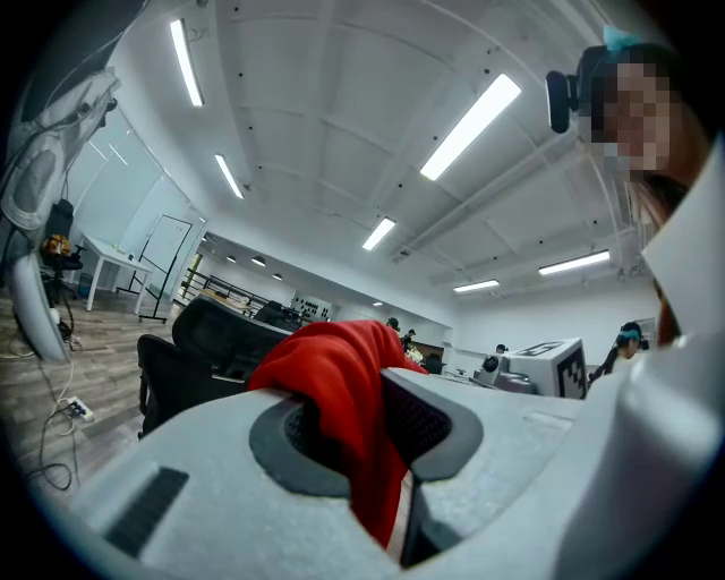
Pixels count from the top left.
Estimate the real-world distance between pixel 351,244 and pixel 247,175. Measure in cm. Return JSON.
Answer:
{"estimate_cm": 351.7}
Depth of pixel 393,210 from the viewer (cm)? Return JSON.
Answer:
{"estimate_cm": 364.3}
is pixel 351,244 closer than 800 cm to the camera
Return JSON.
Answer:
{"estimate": true}
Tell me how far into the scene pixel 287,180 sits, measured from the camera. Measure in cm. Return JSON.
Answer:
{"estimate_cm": 373.8}
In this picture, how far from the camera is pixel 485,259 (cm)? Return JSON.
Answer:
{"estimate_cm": 377.5}
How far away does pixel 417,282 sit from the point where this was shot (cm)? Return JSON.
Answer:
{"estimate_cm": 568.6}
